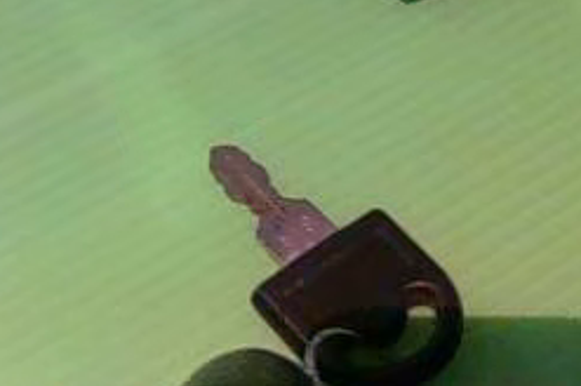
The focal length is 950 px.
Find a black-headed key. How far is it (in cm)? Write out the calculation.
Pixel: (346, 290)
Edges: (266, 319), (376, 209)
Apparent size = √((376 − 266)² + (319 − 209)²) = 156 px
Physical size ≈ 2.0 cm
Depth = focal length × physical size / apparent size = 950 × 2.0 / 156 = 12.2 cm
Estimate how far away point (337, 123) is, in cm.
12.9
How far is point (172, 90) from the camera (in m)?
0.132
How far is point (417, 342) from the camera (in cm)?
11.3
